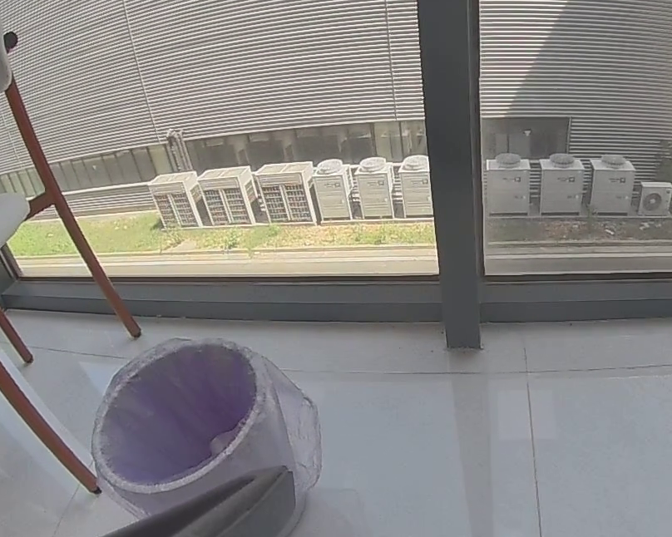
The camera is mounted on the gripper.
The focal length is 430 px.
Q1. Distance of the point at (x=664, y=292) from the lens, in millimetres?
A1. 697 mm.

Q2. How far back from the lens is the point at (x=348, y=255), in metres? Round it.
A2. 0.95 m.

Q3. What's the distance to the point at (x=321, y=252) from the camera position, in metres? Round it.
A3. 0.97 m.

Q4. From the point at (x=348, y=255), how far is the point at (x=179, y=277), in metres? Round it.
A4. 0.47 m.

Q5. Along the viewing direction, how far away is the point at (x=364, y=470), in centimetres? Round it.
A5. 64 cm.

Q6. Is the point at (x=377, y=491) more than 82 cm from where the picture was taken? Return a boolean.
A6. False

